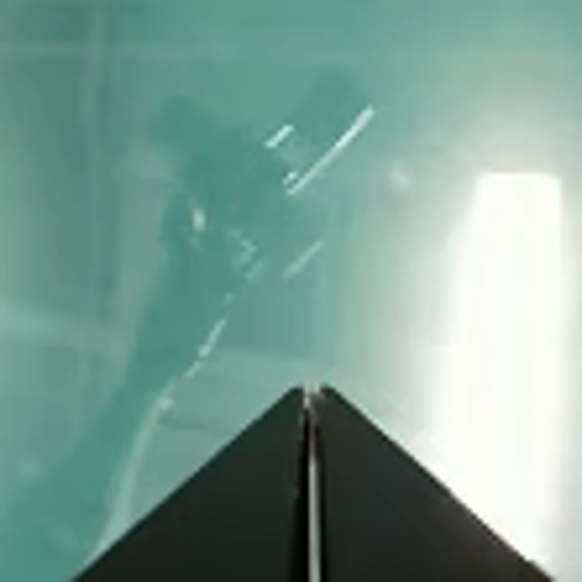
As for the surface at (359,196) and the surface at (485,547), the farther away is the surface at (359,196).
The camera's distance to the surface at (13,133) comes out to 473 mm.
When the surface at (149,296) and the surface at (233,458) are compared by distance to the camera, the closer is the surface at (233,458).
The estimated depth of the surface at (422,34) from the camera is 389 mm.
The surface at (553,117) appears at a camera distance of 369 mm.
